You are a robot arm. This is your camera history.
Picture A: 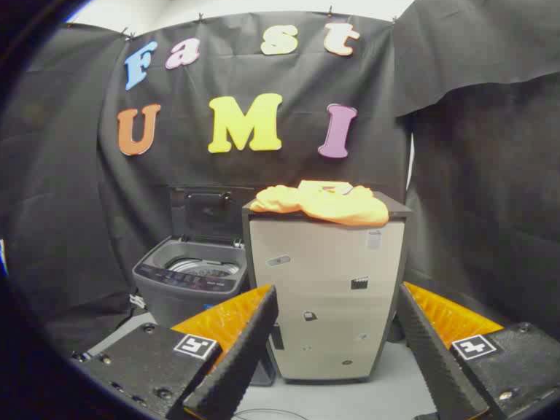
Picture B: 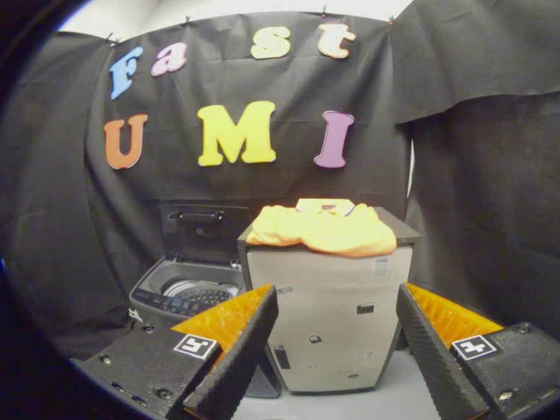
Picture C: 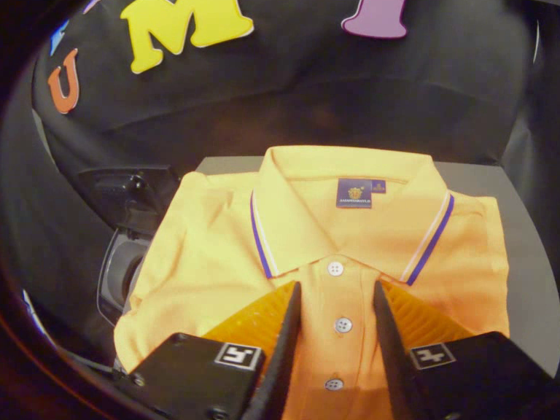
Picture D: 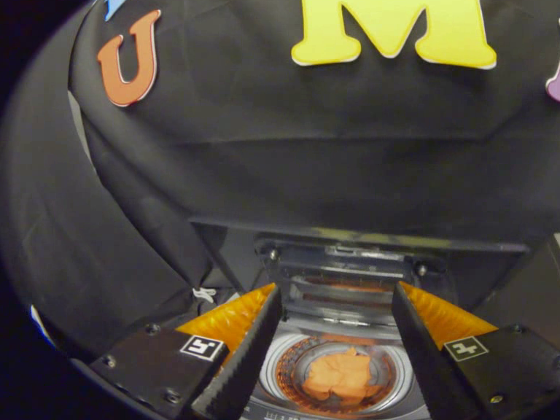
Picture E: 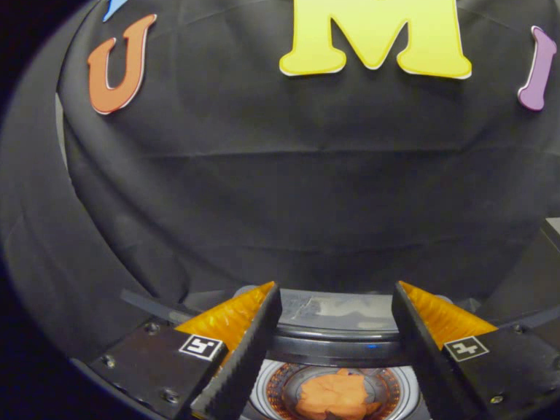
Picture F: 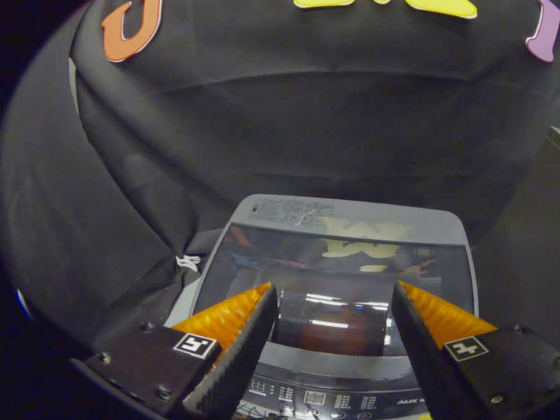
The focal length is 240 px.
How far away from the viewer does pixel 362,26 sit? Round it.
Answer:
12 inches.
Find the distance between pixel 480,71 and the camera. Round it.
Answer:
Around 11 inches.
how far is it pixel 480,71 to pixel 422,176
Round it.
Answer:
Straight line: 15 inches.
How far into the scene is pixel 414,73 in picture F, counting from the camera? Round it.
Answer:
Around 14 inches.
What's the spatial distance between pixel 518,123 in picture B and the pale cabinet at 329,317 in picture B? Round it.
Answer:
Close to 28 inches.
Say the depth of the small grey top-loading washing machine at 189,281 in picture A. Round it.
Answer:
Around 24 inches.
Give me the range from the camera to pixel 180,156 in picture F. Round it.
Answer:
27 inches from the camera.
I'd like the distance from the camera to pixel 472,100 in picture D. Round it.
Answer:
Roughly 11 inches.
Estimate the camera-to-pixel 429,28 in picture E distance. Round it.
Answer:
9 inches or so.
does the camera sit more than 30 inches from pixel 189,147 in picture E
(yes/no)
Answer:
no
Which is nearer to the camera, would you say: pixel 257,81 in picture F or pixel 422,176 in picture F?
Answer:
Pixel 257,81 in picture F is in front.
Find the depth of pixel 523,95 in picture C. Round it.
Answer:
Close to 9 inches.
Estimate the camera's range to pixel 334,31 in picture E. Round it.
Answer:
Close to 12 inches.
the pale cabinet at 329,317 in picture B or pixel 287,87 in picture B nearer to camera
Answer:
The pale cabinet at 329,317 in picture B is closest.
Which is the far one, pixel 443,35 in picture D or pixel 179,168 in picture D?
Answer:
pixel 179,168 in picture D
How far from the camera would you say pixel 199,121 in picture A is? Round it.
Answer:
Maybe 42 inches.
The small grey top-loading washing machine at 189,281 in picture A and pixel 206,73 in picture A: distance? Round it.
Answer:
Roughly 43 inches.
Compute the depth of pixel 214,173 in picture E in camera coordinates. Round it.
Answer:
It's roughly 21 inches from the lens.
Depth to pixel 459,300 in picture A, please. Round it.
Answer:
Approximately 23 inches.
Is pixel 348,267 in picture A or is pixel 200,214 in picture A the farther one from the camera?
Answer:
Pixel 200,214 in picture A, I'd say.
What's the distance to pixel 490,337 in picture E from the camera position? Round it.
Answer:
Pixel 490,337 in picture E sits about 2 inches away.
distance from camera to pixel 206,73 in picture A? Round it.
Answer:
The camera is 39 inches from pixel 206,73 in picture A.
